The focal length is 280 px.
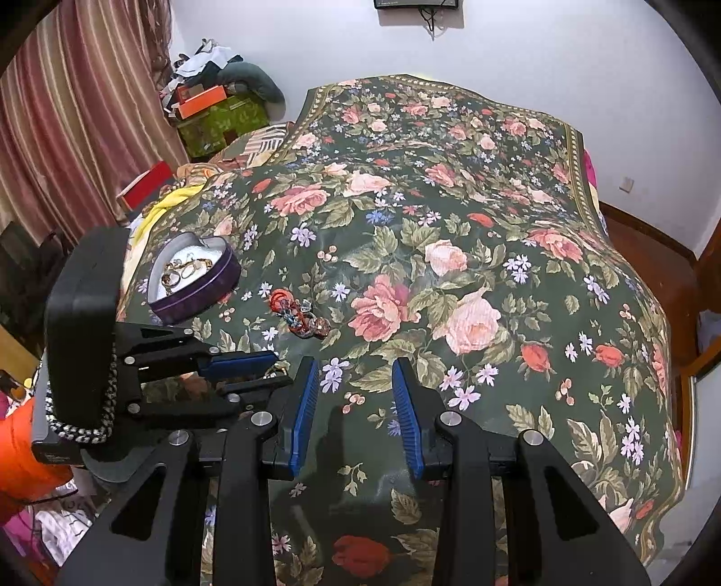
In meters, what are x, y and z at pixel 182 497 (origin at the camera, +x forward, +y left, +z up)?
(0.046, 0.041, -0.049)

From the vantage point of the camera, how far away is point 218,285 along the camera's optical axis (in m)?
0.24

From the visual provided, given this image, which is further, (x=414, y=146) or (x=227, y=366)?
(x=414, y=146)

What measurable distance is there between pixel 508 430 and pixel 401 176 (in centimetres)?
30.3

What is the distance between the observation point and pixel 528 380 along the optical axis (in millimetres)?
118

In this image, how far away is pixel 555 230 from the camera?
0.21 meters

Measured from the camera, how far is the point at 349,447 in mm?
129

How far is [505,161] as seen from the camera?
1.560 ft

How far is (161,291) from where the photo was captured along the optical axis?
233 millimetres

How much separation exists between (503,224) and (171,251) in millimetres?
356

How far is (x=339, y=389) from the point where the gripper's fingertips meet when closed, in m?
0.04

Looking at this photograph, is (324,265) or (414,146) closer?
(324,265)

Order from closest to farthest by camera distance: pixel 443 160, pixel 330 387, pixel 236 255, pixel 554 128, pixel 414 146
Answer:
pixel 330 387
pixel 236 255
pixel 443 160
pixel 414 146
pixel 554 128

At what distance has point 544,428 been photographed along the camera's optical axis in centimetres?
9.9

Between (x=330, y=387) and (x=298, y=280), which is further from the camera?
(x=298, y=280)

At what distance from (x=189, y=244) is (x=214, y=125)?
1466 millimetres

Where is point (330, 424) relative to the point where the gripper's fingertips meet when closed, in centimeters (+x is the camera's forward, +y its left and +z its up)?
(1.9, 1.3, -3.6)

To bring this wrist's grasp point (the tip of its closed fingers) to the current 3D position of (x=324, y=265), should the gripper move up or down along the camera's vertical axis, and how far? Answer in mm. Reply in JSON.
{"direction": "up", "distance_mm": 64}

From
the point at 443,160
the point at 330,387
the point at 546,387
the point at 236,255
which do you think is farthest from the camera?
the point at 443,160

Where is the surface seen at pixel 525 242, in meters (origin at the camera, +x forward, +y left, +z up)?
(0.191, -0.141, 0.045)

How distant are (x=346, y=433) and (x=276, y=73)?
1909mm

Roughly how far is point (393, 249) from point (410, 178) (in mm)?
145

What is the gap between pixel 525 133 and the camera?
1.597 feet

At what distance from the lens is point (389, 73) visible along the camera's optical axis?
1102mm

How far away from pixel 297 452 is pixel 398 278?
6.58 inches

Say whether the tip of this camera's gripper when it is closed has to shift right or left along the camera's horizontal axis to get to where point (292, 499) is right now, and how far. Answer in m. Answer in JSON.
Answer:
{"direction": "left", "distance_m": 0.032}

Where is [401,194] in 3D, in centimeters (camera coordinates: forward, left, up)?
(27.0, -5.2, 10.7)
